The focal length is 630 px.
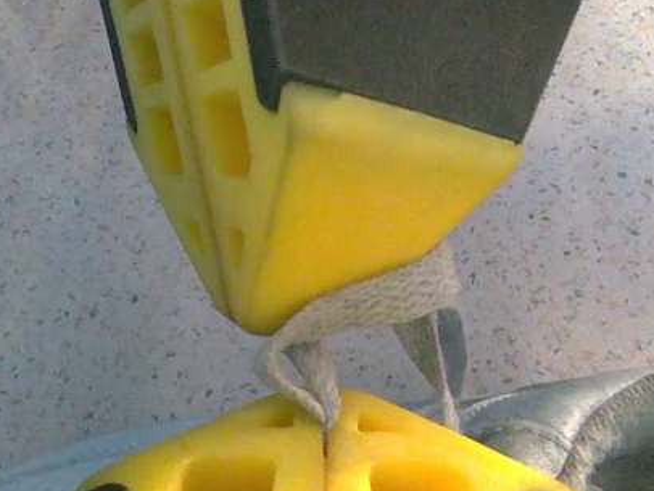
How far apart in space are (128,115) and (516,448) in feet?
0.280

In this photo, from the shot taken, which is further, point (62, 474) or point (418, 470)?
point (62, 474)

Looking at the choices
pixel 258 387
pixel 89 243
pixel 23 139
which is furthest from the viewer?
pixel 23 139

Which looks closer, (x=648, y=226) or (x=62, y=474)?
(x=62, y=474)

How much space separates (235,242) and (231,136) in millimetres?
13

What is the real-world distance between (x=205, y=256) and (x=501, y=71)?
4.6 centimetres

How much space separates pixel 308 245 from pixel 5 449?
0.678 feet

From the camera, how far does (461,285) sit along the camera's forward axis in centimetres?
24.3

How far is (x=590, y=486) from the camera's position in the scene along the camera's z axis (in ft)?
0.381

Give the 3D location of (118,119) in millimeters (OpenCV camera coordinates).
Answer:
(-109, -66, 321)

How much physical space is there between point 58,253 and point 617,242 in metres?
0.234

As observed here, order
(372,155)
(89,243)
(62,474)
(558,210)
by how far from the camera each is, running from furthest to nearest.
1. (89,243)
2. (558,210)
3. (62,474)
4. (372,155)

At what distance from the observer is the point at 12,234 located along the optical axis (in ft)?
0.940

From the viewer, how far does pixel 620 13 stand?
31.7 centimetres

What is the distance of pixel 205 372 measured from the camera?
23.6cm

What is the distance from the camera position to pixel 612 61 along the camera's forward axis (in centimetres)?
29.9

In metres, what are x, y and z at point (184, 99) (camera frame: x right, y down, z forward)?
(-0.019, -0.019, 0.081)

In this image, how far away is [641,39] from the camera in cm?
30.4

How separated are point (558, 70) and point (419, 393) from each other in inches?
6.95

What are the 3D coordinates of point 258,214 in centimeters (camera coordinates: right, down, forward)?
(-0.8, -0.4, 7.1)

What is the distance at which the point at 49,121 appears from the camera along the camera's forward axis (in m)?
0.328

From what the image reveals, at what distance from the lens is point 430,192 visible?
73 mm

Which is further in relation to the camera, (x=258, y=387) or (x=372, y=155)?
(x=258, y=387)
